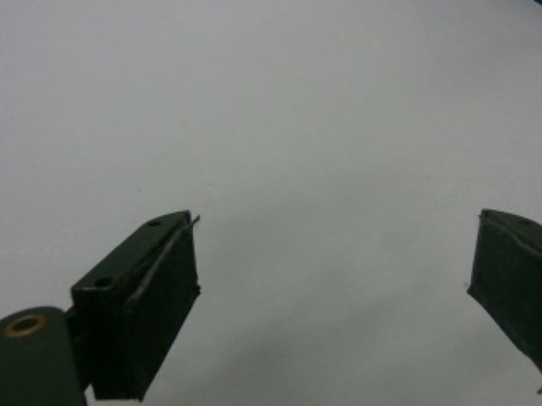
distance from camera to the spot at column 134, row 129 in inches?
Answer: 7.8
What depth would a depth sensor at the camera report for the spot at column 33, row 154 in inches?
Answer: 7.5
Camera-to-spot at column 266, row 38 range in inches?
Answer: 9.9
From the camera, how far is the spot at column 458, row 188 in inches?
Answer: 6.4
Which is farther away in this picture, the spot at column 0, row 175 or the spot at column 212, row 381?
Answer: spot at column 0, row 175
